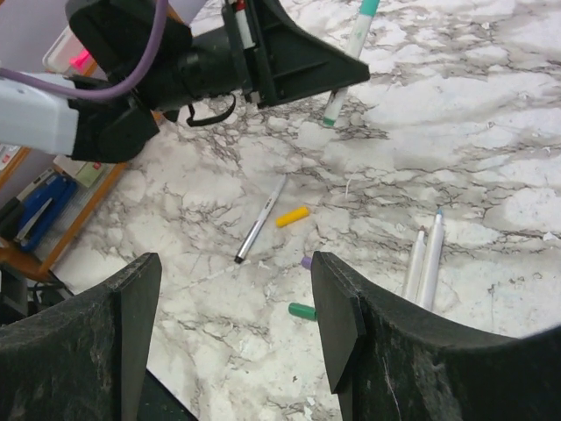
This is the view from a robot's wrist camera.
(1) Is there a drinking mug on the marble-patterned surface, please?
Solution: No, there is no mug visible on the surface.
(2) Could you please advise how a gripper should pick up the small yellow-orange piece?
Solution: Close the fingers gently across its narrow sides, since it is small and could roll or slip away.
(3) how far till the fingertips are even with the grey pen at (261, 219)
Answer in centimeters.
Solution: I'd say 21.2 centimetres.
(4) Is the point at (301, 310) inside 40 centimetres of the manipulator's finger tips? Write 1 for yes and 0 for no.
Solution: 1
(5) Forward gap along the gripper's pointing direction between gripper tips and the yellow-orange cap at (292, 216) (centimeters)?
Solution: 20.2 centimetres from the fingertips.
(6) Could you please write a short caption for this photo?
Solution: A black robotic gripper holds a pen-like object above a marble-patterned surface scattered with pens and small colourful pieces.
(7) In this wrist-cam shot, is the grey pen at (261, 219) on the left or the right side of the fingers?
Solution: The grey pen at (261, 219)? right.
